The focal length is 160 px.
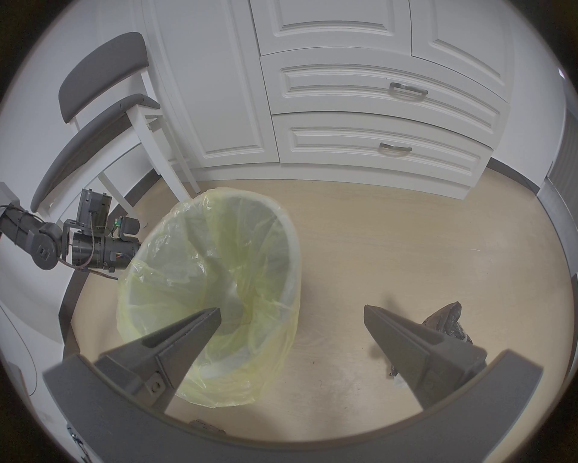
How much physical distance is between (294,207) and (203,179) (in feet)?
1.803

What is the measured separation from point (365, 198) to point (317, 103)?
344 mm

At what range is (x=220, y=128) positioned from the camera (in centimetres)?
48.8

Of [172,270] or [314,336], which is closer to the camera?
[172,270]

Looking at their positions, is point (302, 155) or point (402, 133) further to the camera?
point (302, 155)

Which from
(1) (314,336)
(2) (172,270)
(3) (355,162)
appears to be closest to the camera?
(2) (172,270)

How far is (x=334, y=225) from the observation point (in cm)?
45.5

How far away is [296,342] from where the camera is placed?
284 millimetres

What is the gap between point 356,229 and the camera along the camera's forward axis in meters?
0.437

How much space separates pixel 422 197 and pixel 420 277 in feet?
1.134

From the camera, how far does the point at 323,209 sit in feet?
1.650

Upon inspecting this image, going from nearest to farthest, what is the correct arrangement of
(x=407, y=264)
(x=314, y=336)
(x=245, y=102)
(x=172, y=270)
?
(x=172, y=270) < (x=314, y=336) < (x=407, y=264) < (x=245, y=102)

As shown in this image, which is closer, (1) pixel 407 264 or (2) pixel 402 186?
(1) pixel 407 264

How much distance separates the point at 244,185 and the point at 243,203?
1.643 ft

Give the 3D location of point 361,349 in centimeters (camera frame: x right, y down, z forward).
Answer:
(14.7, 23.8, 25.4)

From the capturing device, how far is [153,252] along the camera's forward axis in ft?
0.576

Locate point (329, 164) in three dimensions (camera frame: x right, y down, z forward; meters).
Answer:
(0.147, -0.243, 0.533)

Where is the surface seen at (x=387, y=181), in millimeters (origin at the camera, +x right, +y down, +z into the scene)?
(372, -190, 516)

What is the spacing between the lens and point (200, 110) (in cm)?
43.5

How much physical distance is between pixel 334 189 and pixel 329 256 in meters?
0.279

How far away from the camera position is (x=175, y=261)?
0.200 m

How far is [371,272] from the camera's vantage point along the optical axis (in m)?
0.352

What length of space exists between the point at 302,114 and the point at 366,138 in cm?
21.3
